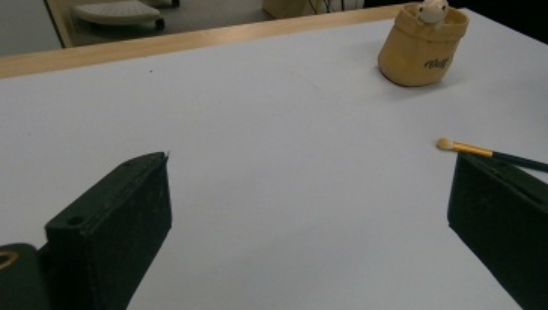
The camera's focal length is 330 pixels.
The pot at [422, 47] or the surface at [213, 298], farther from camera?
the pot at [422, 47]
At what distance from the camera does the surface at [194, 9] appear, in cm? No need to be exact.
approximately 208 centimeters
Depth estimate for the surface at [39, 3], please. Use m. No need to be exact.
approximately 1.14 meters
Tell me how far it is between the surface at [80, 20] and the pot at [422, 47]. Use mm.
approximately 2039 millimeters
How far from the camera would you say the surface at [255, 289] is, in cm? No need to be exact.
approximately 20 centimeters
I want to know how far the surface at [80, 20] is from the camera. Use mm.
approximately 1824 millimeters
